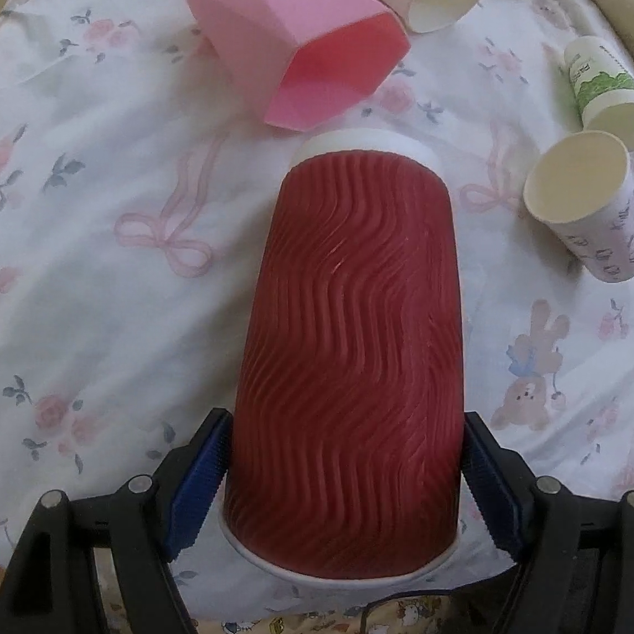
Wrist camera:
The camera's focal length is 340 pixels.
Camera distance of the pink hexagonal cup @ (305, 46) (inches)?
3 inches
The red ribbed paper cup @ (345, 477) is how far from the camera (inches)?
3 inches
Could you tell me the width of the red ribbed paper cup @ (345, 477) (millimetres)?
62 millimetres
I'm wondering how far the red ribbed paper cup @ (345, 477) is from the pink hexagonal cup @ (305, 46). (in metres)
0.12 metres
